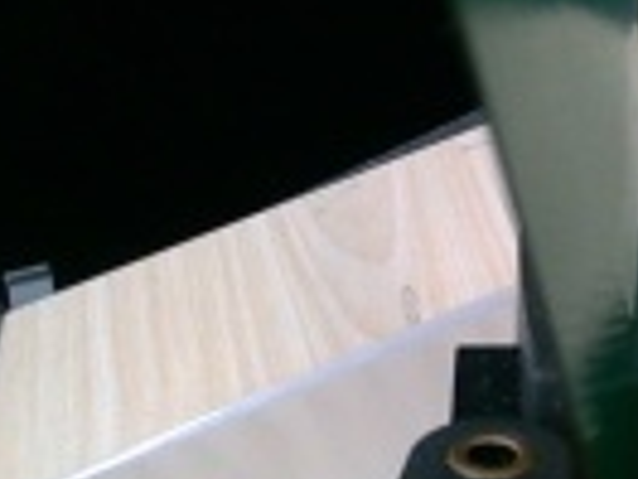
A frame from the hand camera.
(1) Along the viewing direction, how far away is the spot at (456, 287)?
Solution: The spot at (456, 287) sits about 36.8 centimetres away.
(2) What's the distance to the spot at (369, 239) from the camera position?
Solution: I'd say 39.7 centimetres.
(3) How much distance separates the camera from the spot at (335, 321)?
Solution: 37.8 centimetres from the camera.
